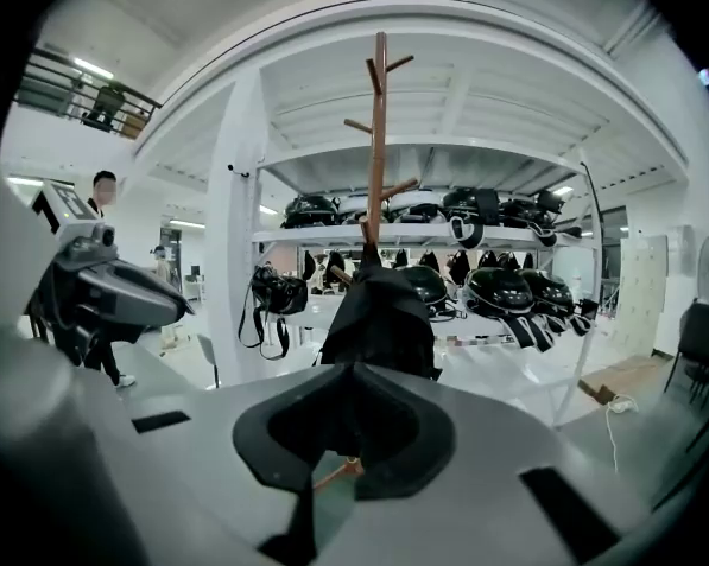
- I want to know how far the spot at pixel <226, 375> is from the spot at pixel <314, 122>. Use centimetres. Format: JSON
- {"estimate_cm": 250.6}
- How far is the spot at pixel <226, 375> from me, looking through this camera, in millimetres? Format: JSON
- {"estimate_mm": 900}
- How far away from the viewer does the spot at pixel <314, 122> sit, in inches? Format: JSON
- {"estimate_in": 62.6}
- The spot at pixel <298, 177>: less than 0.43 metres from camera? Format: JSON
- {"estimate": false}
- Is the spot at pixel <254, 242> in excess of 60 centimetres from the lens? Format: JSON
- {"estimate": true}
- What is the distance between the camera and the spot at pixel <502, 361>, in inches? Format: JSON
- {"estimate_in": 38.7}
